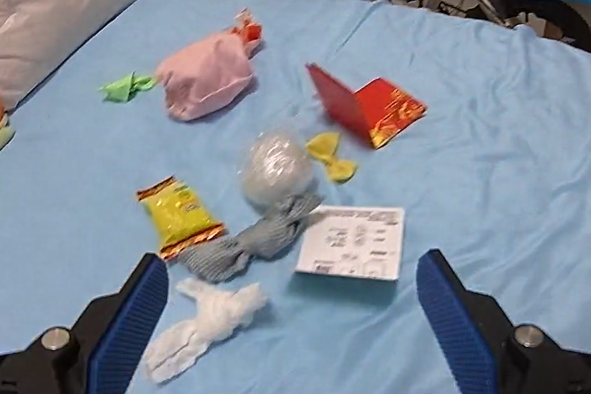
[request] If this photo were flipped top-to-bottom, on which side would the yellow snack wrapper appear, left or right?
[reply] Left
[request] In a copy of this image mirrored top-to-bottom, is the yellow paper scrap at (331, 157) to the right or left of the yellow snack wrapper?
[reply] Right
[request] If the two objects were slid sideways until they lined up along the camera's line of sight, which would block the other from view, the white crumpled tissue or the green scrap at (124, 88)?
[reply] The white crumpled tissue
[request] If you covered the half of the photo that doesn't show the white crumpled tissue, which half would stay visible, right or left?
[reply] Left
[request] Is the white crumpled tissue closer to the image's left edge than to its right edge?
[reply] Yes
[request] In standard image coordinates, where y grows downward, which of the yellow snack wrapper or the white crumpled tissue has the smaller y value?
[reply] The yellow snack wrapper
